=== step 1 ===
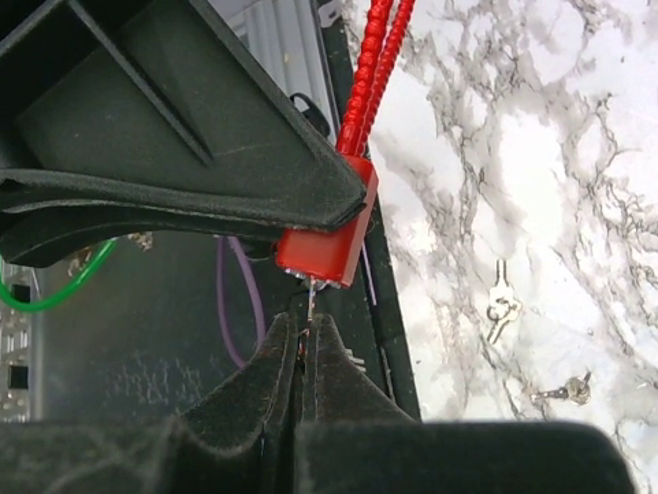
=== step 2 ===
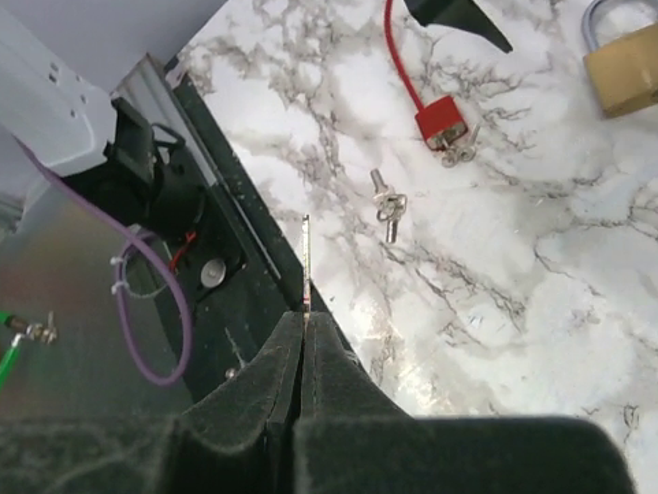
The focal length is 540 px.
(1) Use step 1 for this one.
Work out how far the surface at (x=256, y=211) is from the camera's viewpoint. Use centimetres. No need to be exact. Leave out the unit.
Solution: 12
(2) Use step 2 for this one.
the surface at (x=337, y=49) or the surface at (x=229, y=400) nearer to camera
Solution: surface at (x=229, y=400)
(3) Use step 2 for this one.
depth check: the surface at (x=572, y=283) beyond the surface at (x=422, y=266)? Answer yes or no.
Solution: No.
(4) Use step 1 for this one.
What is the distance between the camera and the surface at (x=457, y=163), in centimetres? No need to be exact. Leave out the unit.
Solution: 50
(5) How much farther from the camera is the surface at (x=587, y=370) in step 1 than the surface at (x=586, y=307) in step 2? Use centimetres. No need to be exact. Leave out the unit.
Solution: 8
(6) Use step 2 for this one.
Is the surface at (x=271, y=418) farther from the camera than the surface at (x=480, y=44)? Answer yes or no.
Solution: No.
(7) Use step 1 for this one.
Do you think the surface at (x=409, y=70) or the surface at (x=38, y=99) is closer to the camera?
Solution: surface at (x=38, y=99)
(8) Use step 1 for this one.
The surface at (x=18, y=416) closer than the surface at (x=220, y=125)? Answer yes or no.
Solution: No.
